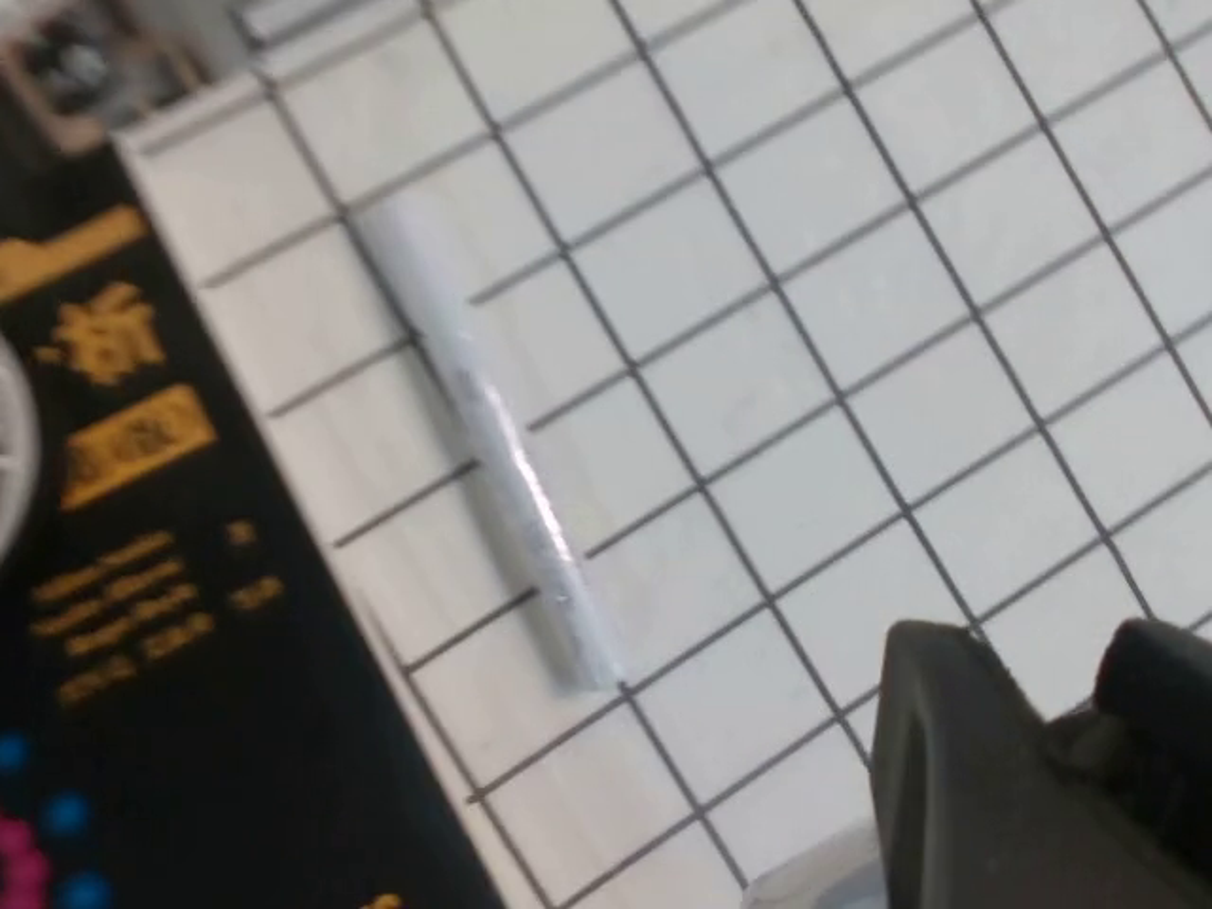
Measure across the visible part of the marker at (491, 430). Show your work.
True size ~ 14.4 cm
Edges: (390, 199), (604, 688)
Size in pixels = sqrt((604 - 390)**2 + (688 - 199)**2) = 534 px
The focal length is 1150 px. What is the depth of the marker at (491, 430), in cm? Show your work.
Distance from the camera = focal length * true size / size in pixels = 1150 * 14.4 / 534 = 31.0 cm
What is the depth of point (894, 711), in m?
0.11
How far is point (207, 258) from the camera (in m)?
0.30
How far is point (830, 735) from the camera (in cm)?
32.5
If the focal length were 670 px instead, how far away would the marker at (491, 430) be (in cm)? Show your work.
Distance from the camera = focal length * true size / size in pixels = 670 * 14.4 / 534 = 18.1 cm
